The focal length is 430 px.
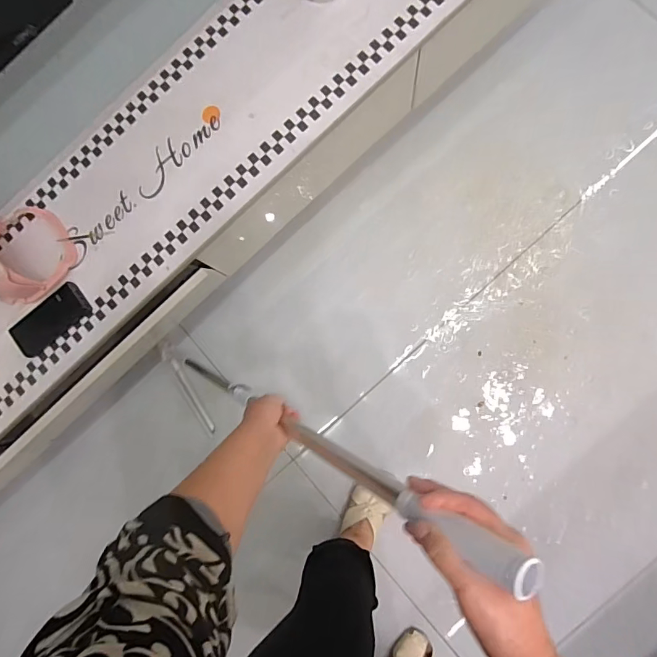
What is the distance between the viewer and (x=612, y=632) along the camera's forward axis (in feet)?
3.260

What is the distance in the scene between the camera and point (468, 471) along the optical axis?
1.076 m

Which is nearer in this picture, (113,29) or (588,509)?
(113,29)

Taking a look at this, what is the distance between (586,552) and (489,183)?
3.092ft

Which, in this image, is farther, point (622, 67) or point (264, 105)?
point (622, 67)

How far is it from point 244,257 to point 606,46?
3.526ft

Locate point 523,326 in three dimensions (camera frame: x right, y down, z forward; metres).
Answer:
(0.500, -0.006, 1.094)

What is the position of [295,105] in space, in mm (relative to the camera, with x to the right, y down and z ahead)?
(-59, -397, 760)

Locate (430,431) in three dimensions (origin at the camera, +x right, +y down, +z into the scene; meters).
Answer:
(0.262, 0.263, 1.090)

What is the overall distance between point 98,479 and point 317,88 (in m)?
1.137

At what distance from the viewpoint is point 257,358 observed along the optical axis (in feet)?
3.785

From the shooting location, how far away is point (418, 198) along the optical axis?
3.703ft

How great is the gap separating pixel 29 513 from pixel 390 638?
101.5cm

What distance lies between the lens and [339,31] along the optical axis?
76.1 cm

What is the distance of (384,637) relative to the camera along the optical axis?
105.2 centimetres

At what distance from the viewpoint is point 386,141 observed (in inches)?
43.70

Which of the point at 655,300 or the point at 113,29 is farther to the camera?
the point at 655,300

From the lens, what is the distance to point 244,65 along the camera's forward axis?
0.780 meters

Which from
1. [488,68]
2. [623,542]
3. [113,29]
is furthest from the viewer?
[488,68]

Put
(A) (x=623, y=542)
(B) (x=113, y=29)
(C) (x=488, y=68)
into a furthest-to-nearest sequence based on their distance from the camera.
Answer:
(C) (x=488, y=68) > (A) (x=623, y=542) > (B) (x=113, y=29)

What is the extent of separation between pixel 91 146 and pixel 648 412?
136.5cm

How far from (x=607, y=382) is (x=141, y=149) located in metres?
1.169

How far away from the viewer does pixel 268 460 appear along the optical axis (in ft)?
1.677
